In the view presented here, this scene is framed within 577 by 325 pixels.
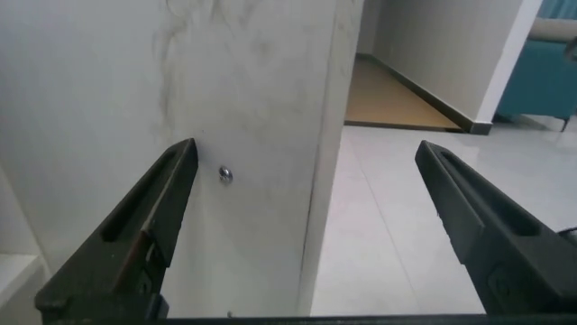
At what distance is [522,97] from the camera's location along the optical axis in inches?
58.88

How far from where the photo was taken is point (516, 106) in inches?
59.58
